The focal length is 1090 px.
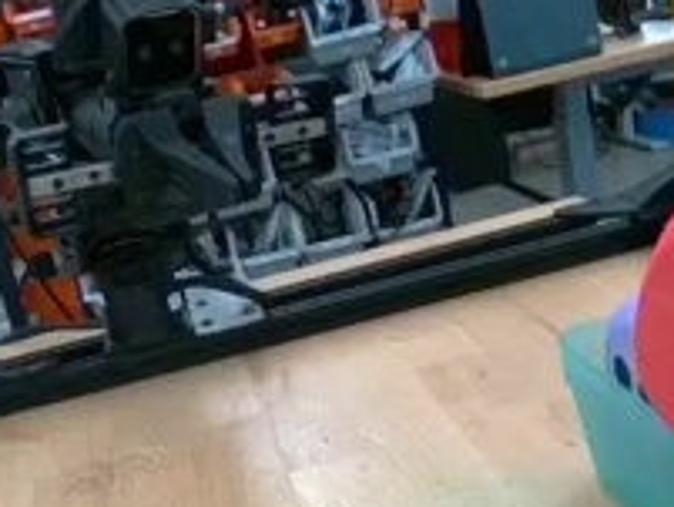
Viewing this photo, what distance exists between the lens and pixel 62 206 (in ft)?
1.924

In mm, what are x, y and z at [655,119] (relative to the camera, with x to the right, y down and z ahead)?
(1064, -439, 3882)

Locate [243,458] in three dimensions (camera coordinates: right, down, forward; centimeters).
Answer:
(-5.4, 11.5, 60.2)

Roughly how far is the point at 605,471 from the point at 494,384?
156 mm

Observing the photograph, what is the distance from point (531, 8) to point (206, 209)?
2.324 meters

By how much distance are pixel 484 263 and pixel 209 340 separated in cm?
21.5

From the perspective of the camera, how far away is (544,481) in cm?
50.5

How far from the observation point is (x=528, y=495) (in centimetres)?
49.7

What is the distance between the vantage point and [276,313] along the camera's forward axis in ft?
2.651

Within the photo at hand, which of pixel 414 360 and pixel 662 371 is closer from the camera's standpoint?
pixel 662 371

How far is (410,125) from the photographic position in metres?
2.914

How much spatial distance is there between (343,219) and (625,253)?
2.089m

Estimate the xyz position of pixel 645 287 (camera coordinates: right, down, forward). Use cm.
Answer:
(9.8, 1.2, 36.2)

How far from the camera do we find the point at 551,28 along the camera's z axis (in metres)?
2.784

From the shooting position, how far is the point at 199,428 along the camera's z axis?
66.2 cm

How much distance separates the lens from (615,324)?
47.4 cm

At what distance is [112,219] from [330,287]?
303 mm

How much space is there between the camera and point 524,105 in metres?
3.132

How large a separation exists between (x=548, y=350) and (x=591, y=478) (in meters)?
0.176
